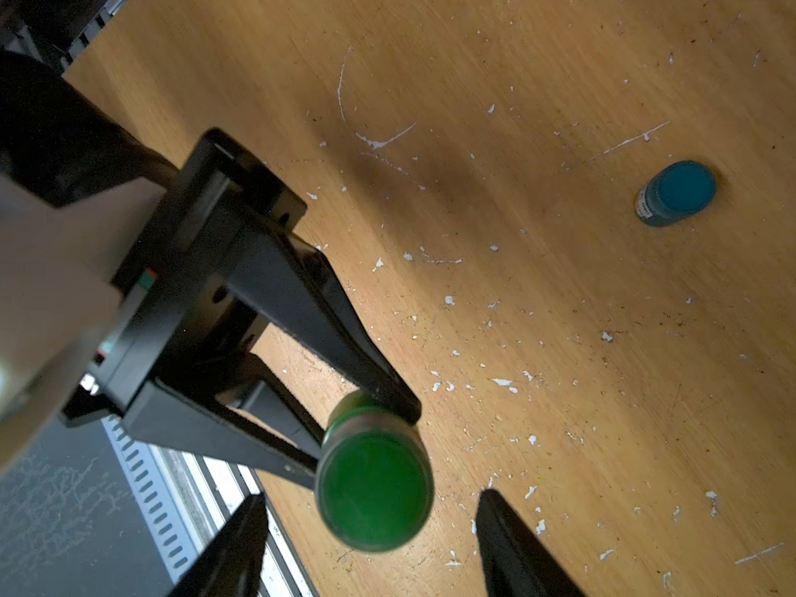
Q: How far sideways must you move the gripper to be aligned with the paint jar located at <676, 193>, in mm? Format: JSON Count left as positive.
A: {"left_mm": -199}
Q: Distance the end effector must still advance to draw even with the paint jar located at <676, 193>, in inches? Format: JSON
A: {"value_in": 6.9}
